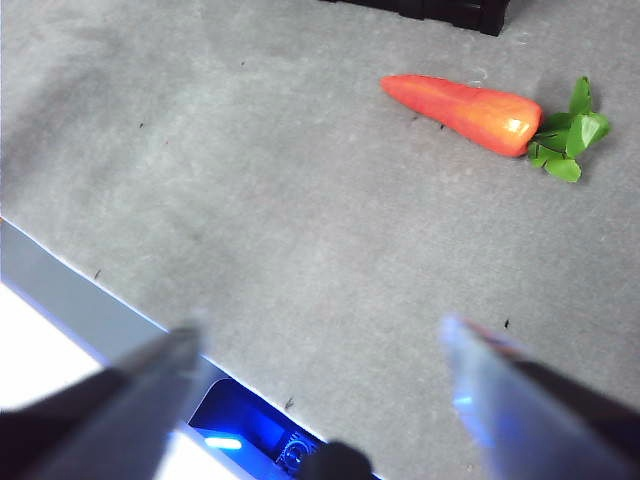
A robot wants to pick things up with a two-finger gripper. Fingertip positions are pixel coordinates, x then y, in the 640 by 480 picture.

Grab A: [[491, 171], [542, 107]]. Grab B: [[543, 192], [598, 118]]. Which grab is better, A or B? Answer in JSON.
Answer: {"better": "A", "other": "slips"}

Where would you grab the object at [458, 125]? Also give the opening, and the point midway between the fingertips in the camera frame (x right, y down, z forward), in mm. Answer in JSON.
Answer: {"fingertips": [[465, 160], [514, 91]], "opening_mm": 69, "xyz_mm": [125, -87, 350]}

